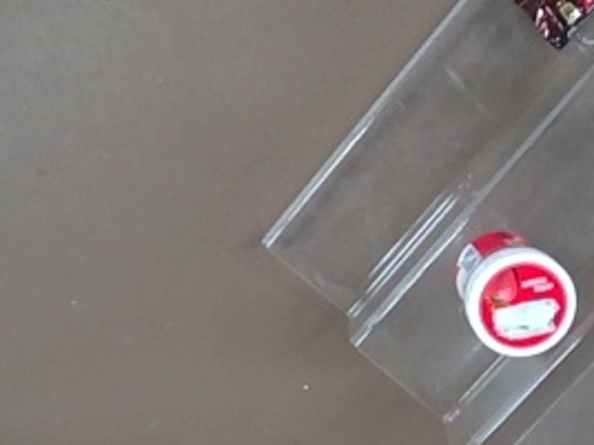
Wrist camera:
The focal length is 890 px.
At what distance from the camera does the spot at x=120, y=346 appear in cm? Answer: Around 61.1 centimetres.
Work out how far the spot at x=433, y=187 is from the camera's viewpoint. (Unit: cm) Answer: Around 57.8 centimetres.
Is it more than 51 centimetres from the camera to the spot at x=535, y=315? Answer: No.
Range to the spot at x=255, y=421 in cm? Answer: Around 61.3 centimetres.
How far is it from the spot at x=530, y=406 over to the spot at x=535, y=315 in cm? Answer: Around 20.5 centimetres.
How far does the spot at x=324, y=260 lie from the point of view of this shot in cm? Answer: Around 59.0 centimetres.
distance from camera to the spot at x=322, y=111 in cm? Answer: Around 57.6 centimetres.
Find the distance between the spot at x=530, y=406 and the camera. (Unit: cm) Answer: Around 57.3 centimetres.
